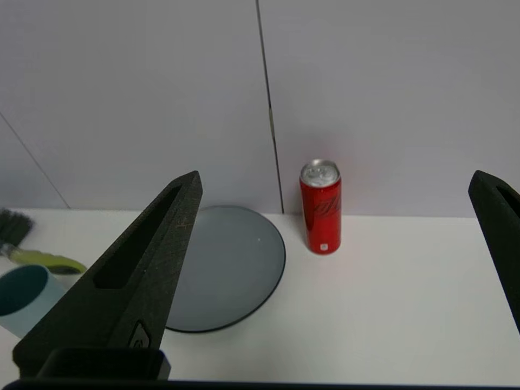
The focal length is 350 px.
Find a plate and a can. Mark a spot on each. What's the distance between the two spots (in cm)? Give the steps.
Plate: pixel (230, 265), depth ≈ 55.1 cm
Can: pixel (321, 207), depth ≈ 48.2 cm
Difference in the image plane ≈ 16.7 cm
Depth difference = 55.1 − 48.2 = 6.9 cm
Straight-line distance = √(difference in the image plane² + depth difference²) = √(16.7² + 6.9²) = 18.1 cm
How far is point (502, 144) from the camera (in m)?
0.489
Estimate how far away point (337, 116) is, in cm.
47.4
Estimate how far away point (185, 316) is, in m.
0.479
